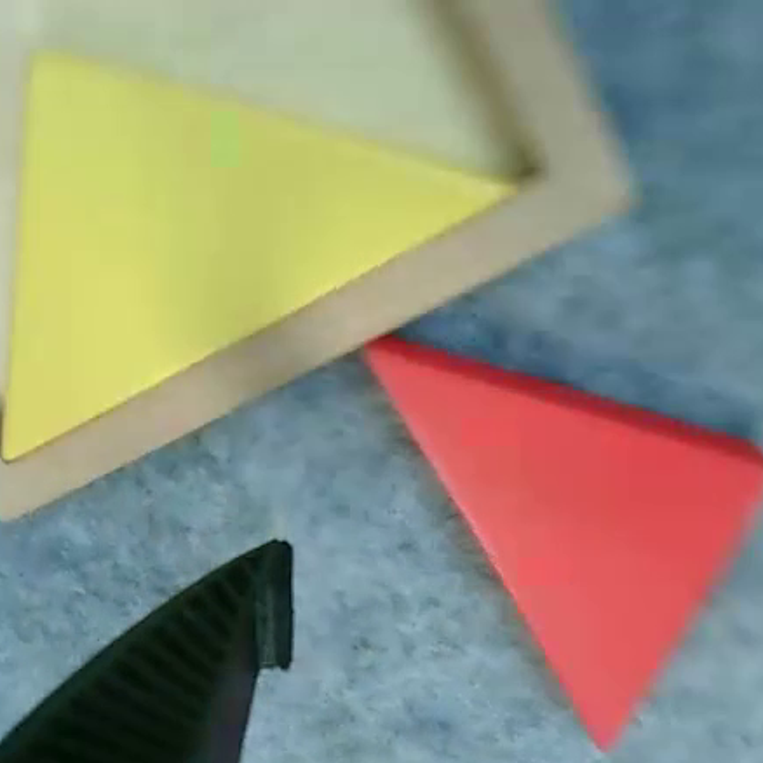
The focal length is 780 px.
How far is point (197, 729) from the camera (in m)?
0.09
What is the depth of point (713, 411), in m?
0.14
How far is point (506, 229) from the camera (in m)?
0.12
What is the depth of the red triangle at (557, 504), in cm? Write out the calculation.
Actual size ~ 4.0 cm
Edges: (485, 548), (688, 426)
Size in pixels = sqrt((688 - 485)**2 + (548 - 426)**2) = 237 px
Distance from the camera = focal length * actual size / size in pixels = 780 * 4.0 / 237 = 13.2 cm
